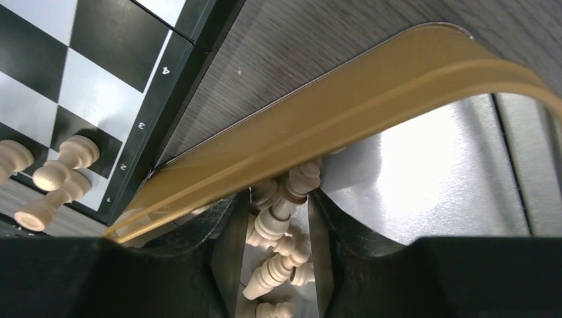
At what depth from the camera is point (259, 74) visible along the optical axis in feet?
0.41

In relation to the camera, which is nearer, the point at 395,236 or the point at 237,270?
the point at 237,270

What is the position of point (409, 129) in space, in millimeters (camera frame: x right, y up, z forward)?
(56, 14, 127)

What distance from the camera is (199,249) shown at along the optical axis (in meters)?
0.07

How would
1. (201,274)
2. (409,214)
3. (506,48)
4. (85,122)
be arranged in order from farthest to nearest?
(409,214) → (85,122) → (506,48) → (201,274)

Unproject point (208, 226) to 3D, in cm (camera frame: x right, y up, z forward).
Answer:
(-2.4, -2.1, 9.1)

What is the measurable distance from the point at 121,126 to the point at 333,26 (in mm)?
103

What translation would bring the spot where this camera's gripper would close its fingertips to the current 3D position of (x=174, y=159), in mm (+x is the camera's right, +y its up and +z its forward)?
(-56, 17, 8)

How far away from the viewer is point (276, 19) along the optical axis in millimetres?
110

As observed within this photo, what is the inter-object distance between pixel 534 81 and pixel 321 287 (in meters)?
0.08

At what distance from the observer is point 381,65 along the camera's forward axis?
0.09 m

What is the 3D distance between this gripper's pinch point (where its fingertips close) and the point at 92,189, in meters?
0.10

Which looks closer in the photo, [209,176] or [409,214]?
[209,176]

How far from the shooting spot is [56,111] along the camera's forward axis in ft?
0.43

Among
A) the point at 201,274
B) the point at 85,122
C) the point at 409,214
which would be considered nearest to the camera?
the point at 201,274

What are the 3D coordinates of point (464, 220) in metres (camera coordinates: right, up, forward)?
(0.097, -0.033, 0.152)

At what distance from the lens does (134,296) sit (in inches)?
1.66

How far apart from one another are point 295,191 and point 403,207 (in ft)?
0.21

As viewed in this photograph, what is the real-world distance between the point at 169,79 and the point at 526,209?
180 millimetres

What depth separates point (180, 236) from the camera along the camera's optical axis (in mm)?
82

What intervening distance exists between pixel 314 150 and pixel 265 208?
75 millimetres

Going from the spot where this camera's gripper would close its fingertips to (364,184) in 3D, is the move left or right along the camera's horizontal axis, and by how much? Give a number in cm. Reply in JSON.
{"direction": "right", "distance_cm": 4.5}

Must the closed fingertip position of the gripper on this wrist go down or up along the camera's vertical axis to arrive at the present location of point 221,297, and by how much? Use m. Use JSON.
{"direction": "down", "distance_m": 0.024}

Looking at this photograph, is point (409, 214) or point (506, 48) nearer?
point (506, 48)

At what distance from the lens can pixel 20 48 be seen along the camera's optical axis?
0.378 feet

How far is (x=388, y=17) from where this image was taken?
10.4 centimetres

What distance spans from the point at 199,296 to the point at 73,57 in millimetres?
109
